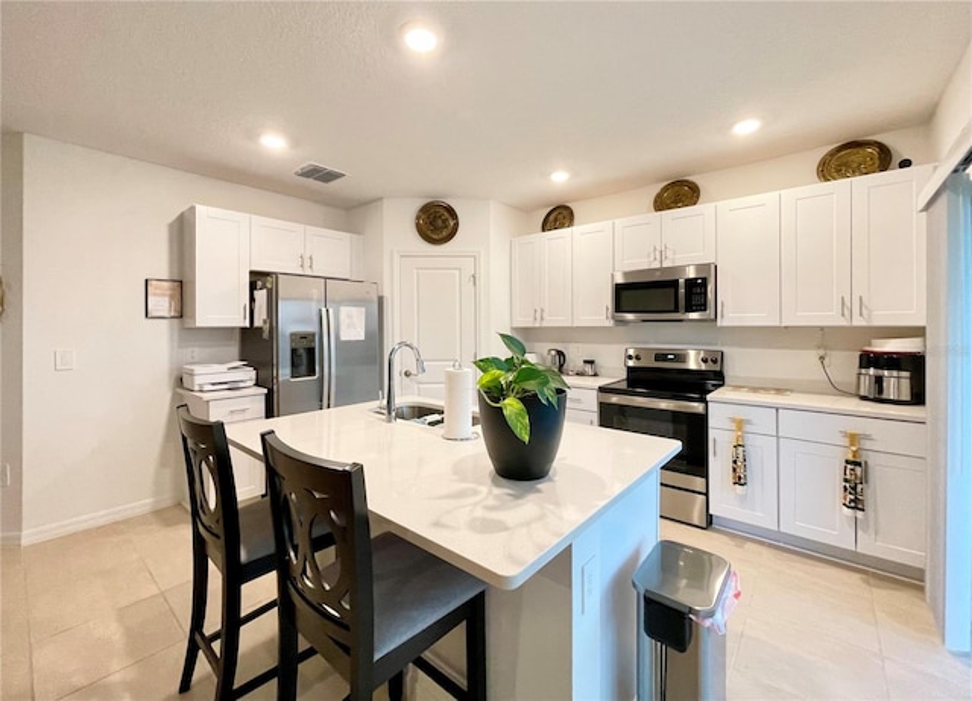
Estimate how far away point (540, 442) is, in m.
1.27
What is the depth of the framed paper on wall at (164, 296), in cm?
323.6
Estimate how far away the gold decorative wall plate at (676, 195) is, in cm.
346.1
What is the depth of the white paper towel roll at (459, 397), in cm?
174.3
